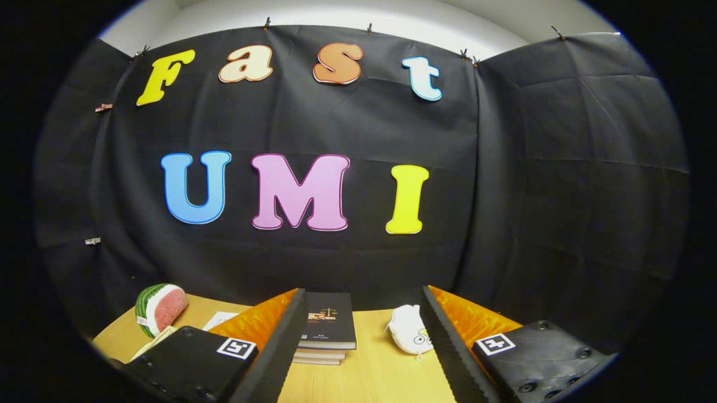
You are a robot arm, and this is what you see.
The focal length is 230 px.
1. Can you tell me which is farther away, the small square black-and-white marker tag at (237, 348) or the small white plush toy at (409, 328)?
small white plush toy
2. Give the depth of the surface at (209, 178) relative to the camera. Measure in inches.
29.1
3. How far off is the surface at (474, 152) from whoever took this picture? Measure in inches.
37.1
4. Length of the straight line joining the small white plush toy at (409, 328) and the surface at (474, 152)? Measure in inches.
34.8
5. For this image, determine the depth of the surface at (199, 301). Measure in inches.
25.5
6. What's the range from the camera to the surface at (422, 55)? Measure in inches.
33.9
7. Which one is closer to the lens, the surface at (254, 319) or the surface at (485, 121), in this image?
surface at (254, 319)
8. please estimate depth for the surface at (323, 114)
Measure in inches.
31.6
